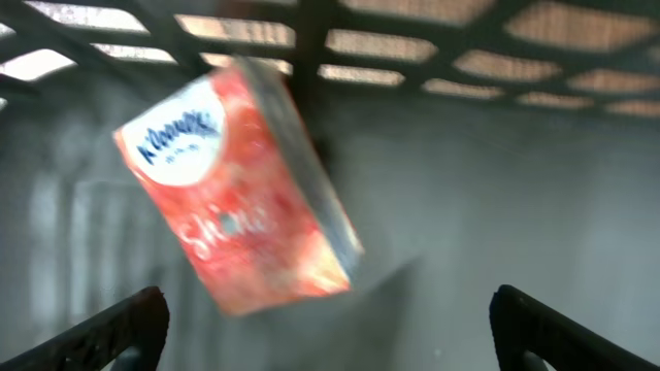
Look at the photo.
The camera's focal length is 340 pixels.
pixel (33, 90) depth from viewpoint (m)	0.147
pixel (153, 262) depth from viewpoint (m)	0.161
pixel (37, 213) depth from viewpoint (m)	0.153
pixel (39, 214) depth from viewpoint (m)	0.154
